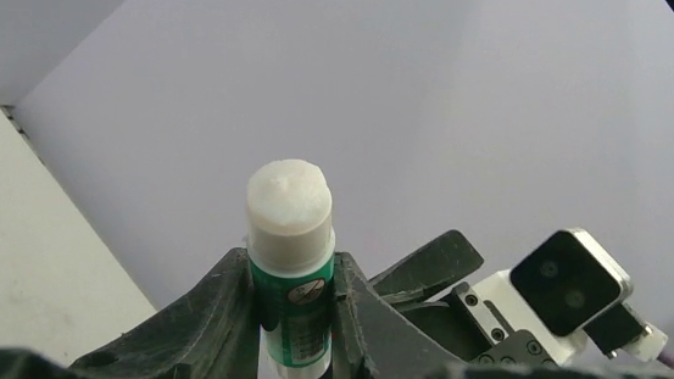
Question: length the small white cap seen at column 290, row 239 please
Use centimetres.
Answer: 2.4

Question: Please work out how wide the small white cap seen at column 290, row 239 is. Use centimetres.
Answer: 1.7

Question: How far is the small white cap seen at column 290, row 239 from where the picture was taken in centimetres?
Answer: 10.6

